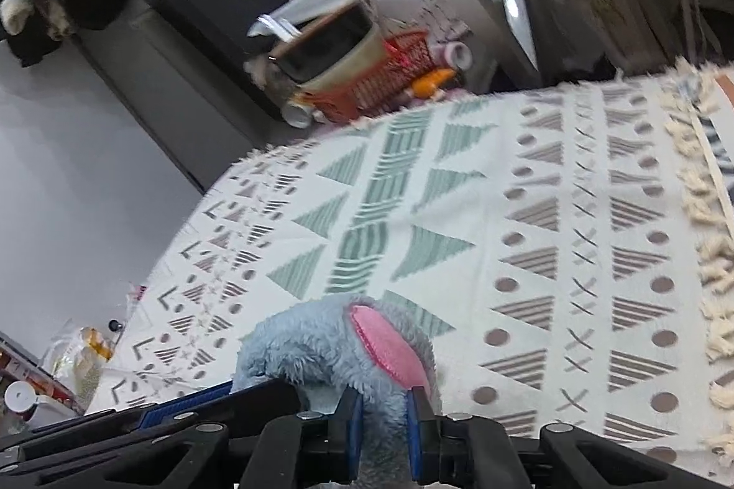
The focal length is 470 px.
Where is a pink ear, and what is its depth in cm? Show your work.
Position in the image: (392, 354)
Opposite edges: (350, 307), (421, 386)
Size in the image = √((421 - 350)² + (386 - 307)²) = 106 px
True size ≈ 3.5 cm
Depth = focal length × true size / size in the image = 470 × 3.5 / 106 = 15.5 cm
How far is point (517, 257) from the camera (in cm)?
36.3
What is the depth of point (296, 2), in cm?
69.1
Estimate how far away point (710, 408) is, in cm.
22.0
